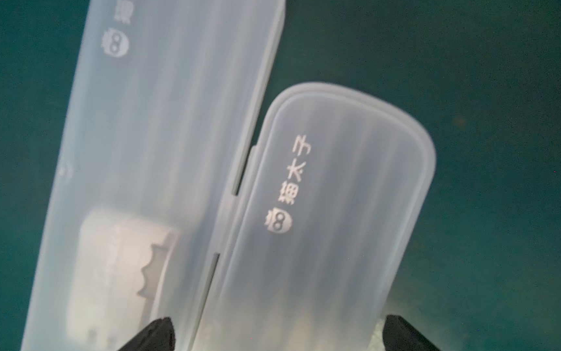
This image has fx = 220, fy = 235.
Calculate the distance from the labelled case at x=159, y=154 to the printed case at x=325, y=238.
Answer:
I get 0.085 metres.
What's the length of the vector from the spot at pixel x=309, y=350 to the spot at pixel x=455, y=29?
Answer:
Estimated: 0.153 metres.
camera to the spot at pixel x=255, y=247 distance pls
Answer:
Approximately 0.099 metres.
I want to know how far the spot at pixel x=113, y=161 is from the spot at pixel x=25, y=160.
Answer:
Looks like 0.044 metres.
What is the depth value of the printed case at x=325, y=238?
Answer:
Its depth is about 0.101 metres.
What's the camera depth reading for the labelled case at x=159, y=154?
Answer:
The depth is 0.101 metres.
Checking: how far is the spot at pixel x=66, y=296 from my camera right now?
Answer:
About 0.102 metres.
